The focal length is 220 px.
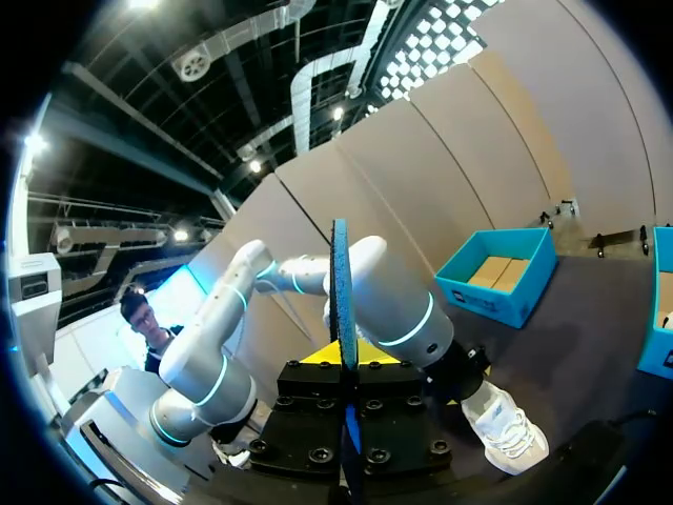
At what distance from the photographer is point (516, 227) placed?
183.8cm

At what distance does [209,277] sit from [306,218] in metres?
1.114

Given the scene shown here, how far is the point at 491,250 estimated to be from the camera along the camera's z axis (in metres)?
0.813

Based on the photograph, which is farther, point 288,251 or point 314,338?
point 314,338

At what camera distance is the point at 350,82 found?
187.13 inches

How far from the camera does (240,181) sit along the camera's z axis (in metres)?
5.981

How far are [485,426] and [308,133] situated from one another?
702.9cm

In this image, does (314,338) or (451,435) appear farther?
(314,338)

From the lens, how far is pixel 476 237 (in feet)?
2.730

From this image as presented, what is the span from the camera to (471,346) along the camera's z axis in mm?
565

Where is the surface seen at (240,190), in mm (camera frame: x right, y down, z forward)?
(-3654, -2229, 6396)

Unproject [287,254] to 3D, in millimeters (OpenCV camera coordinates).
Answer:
(-525, -38, 1773)

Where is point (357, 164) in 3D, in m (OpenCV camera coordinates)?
(0.049, -0.837, 1.849)

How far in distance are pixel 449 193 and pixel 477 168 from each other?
1.300 ft

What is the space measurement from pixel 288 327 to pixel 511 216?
251.9 cm

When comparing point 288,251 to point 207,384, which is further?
point 288,251

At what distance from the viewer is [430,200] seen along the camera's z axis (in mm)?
1901

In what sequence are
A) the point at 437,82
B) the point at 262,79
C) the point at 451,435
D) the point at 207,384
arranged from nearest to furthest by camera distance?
the point at 207,384, the point at 451,435, the point at 437,82, the point at 262,79

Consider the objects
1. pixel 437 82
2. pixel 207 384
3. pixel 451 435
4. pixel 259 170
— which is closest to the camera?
pixel 207 384

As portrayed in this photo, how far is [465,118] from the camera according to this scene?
5.117ft

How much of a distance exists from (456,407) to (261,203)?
5.858ft

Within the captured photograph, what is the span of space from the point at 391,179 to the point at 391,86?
4420 mm

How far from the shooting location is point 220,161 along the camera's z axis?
5212mm
